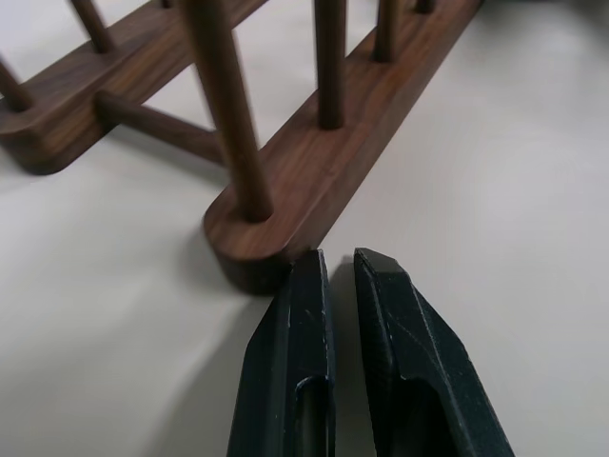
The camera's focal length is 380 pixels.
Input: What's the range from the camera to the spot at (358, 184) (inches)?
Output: 4.6
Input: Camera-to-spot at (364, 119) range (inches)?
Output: 4.4
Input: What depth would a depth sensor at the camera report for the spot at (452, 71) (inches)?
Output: 5.9
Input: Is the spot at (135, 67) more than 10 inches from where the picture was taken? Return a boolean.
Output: false
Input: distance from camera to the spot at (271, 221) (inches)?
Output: 3.6
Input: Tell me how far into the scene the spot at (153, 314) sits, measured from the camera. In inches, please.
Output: 3.8
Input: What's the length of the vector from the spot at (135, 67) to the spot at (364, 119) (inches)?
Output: 3.7
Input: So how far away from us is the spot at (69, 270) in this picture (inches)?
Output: 4.2
